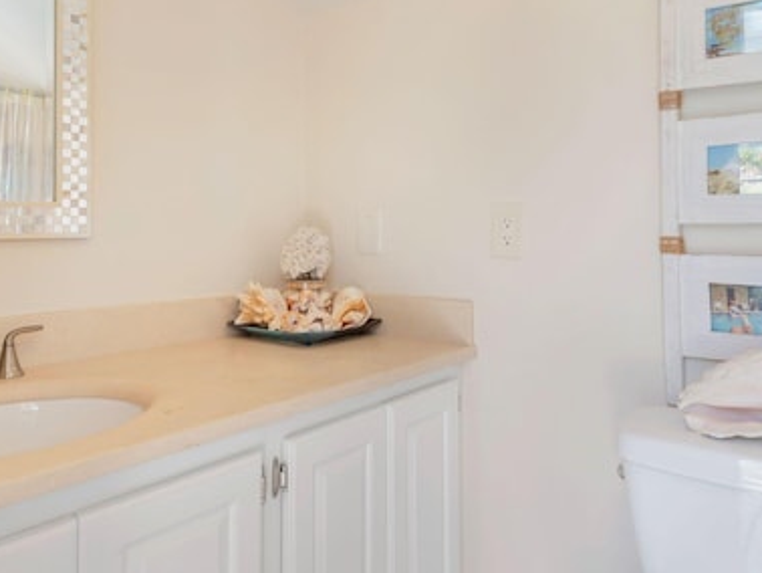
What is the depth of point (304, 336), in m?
1.53
